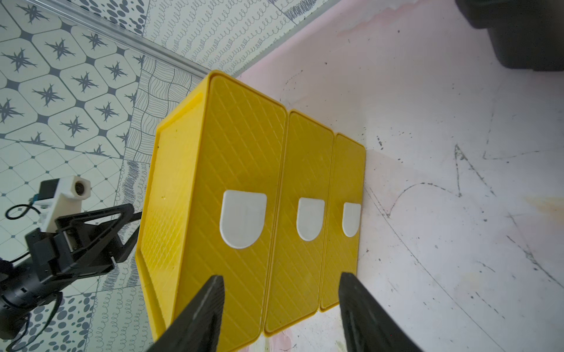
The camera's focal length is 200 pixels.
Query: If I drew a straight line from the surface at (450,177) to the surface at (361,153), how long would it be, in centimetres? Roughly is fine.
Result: 9
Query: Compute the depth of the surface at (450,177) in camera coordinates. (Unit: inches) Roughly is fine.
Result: 8
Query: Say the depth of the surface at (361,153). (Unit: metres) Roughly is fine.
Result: 0.26
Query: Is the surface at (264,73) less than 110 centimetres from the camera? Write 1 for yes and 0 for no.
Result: 1
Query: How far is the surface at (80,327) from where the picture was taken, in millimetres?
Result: 551
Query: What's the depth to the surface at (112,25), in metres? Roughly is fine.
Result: 0.55
